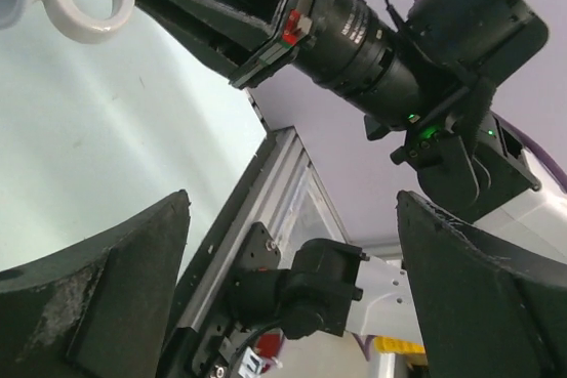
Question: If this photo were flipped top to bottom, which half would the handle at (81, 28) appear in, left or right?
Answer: left

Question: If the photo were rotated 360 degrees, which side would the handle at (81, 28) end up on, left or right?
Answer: left

